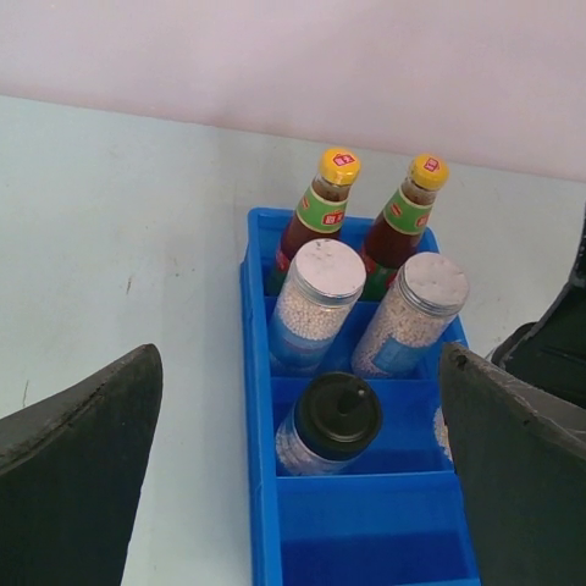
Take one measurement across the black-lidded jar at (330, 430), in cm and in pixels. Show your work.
Actual span: about 5.7 cm
Edge pixels: (296, 404), (360, 452)
Span in the image = sqrt((360 - 296)^2 + (452 - 404)^2) = 80 px
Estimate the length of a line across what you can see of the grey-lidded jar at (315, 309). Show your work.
Actual span: about 5.6 cm
Edge pixels: (278, 296), (344, 320)
Span in the image = sqrt((344 - 278)^2 + (320 - 296)^2) = 70 px
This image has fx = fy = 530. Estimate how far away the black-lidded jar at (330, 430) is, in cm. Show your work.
Distance from the camera = focal length * actual span / span in the image = 530 * 5.7 / 80 = 37.8 cm
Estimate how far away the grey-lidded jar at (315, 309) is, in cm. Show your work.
Distance from the camera = focal length * actual span / span in the image = 530 * 5.6 / 70 = 42.4 cm
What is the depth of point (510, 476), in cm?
9.8
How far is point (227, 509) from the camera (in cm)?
43.1
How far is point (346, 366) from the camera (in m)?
0.53
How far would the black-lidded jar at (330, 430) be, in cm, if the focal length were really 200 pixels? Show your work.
Distance from the camera = focal length * actual span / span in the image = 200 * 5.7 / 80 = 14.2 cm
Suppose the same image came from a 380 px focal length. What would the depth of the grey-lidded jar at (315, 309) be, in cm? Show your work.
Distance from the camera = focal length * actual span / span in the image = 380 * 5.6 / 70 = 30.4 cm
